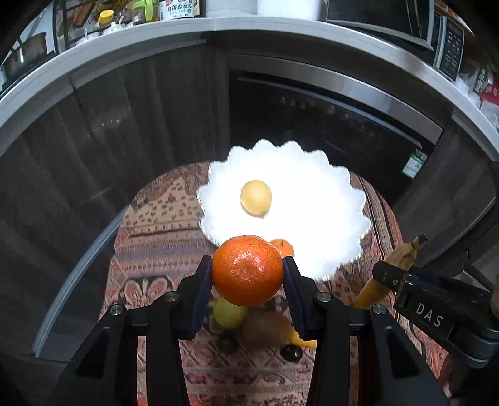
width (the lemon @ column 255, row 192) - 0.05 m
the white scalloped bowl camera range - 0.35 m
